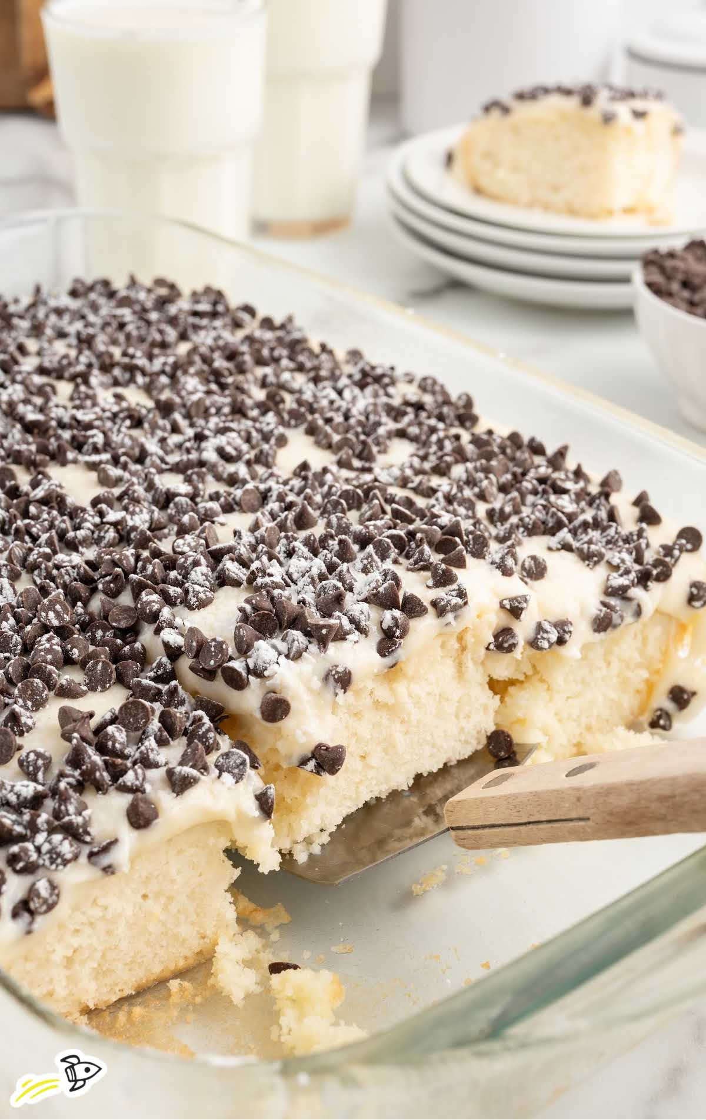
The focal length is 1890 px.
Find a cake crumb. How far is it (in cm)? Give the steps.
Position in the image: (309, 1012)
Edge pixels: (287, 970), (330, 1047)
Span in the image = √((330 - 287)² + (1047 - 970)²) = 88 px
Actual span ≈ 2.5 cm
Distance = focal length × actual span / span in the image = 1890 × 2.5 / 88 = 53.7 cm
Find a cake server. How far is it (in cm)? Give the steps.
Position in the image: (396, 821)
Edge pixels: (299, 877), (532, 745)
Span in the image = √((532 - 299)² + (877 - 745)²) = 268 px
Actual span ≈ 8.2 cm
Distance = focal length × actual span / span in the image = 1890 × 8.2 / 268 = 57.8 cm
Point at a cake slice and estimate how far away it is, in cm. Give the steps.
Position in the image: (574, 150)
Edge pixels: (455, 150), (677, 153)
Span in the image = √((677 - 455)² + (153 - 150)²) = 222 px
Actual span ≈ 10.5 cm
Distance = focal length × actual span / span in the image = 1890 × 10.5 / 222 = 89.4 cm
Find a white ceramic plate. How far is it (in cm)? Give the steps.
Position in the image: (510, 232)
Edge pixels: (389, 189), (680, 243)
Span in the image = √((680 - 389)² + (243 - 189)²) = 296 px
Actual span ≈ 13.4 cm
Distance = focal length × actual span / span in the image = 1890 × 13.4 / 296 = 85.6 cm
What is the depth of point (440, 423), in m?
0.687
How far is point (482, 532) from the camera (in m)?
0.605
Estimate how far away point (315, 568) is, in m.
0.581
